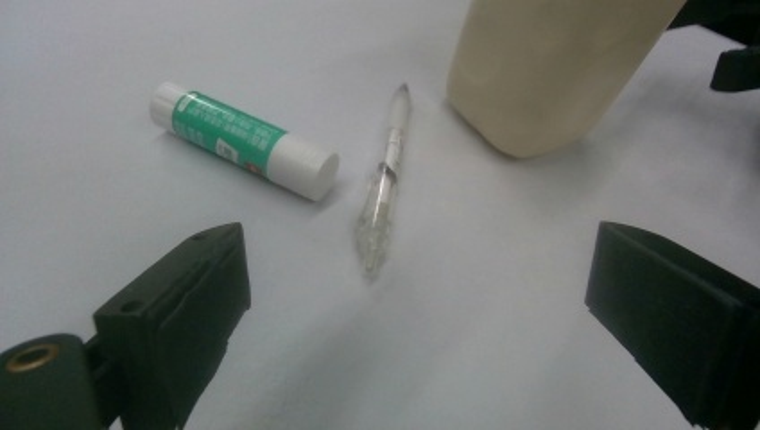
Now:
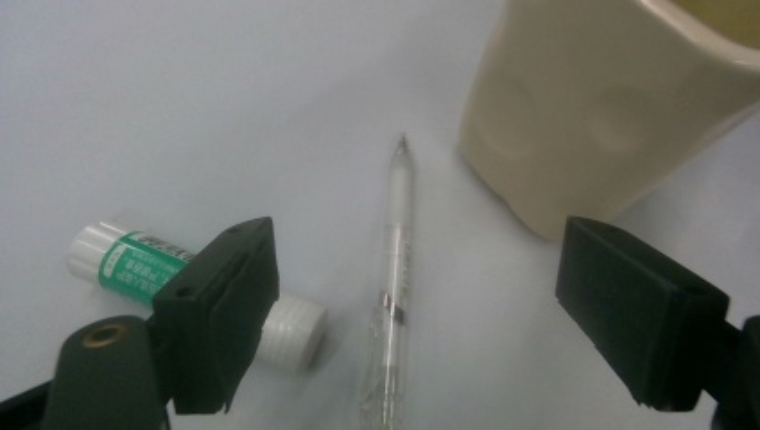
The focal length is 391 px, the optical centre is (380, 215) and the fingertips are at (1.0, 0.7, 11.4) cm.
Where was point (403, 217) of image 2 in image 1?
[400, 124]
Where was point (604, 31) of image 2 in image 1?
out of view
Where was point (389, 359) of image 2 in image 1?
[382, 198]
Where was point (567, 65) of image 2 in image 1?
out of view
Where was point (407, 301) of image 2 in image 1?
[399, 172]
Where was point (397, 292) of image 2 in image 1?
[391, 162]
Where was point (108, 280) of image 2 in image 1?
[181, 114]
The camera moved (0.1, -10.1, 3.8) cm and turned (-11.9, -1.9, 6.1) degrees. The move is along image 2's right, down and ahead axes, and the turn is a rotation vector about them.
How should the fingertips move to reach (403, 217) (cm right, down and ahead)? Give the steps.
Same point in image 1: (400, 124)
Lens distortion: small
Without the rotation = (400, 124) rotated by (11.9, 1.9, -6.1) degrees = (400, 30)
Disparity in y = 30 - 217 = -187 px
Pixels from centre = 30 - 215 = -185 px
Depth = (focal length * move down - pixels from centre * move ahead) / disparity = (391 * (-10.1) - (-185) * 3.8) / (-187) = (-3949.1 - (-703)) / (-187) = -3246.1 / (-187) = 17.4 cm
Right of the camera = (x - centre x) * depth / focal length = (403 - 380) * 17.4 / 391 = 1.0 cm
Down from the camera = (y - centre y) * depth / focal length = (217 - 215) * 17.4 / 391 = 0.1 cm
Offset = (right, down, depth) - fingertips = (1.0, 0.1, 17.4) - (1.0, 0.7, 11.4) = (0.0, -0.6, 6.0) cm
Between the fingers? no
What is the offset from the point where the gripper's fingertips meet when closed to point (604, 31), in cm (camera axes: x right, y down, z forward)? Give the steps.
Same point in image 1: out of view, so can't triangulate
Depth: about 10.3 cm
Right of the camera = (x - centre x) * depth / focal length = (604 - 380) * 10.3 / 391 = 5.9 cm
Down from the camera = (y - centre y) * depth / focal length = (31 - 215) * 10.3 / 391 = -4.8 cm
Offset = (right, down, depth) - fingertips = (5.9, -4.8, 10.3) - (1.0, 0.7, 11.4) = (4.9, -5.5, -1.1) cm
Between the fingers? no
